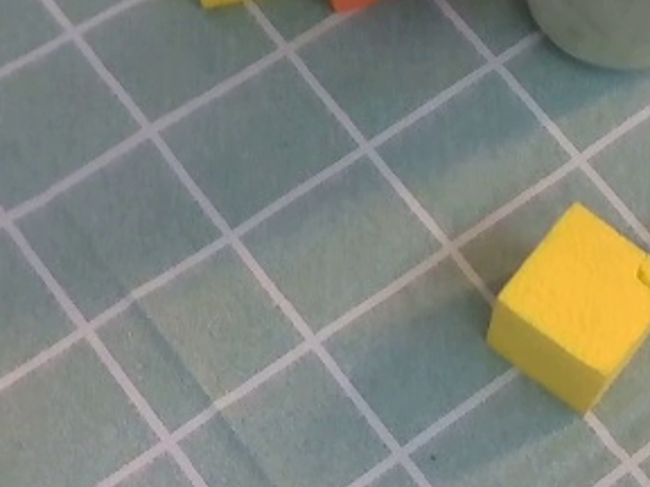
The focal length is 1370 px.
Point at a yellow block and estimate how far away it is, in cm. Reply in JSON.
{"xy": [587, 296], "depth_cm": 35.2}
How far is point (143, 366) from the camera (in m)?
0.376
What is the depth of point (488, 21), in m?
0.421
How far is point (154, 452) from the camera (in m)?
0.368
